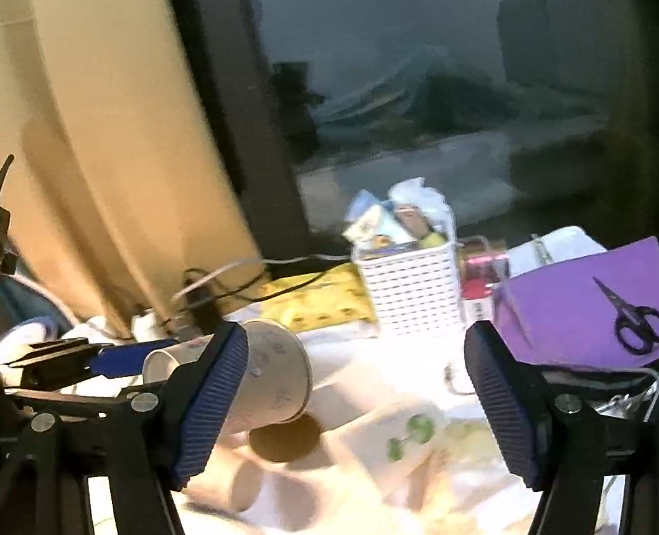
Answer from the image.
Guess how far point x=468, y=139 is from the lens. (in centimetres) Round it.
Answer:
54 cm
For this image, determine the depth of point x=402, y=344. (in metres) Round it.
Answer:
0.42 m
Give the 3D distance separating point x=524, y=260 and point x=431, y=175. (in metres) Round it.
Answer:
0.19 m
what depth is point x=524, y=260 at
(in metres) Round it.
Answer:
0.46 m
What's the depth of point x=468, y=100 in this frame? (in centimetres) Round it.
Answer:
51 cm
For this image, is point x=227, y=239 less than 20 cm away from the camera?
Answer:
no
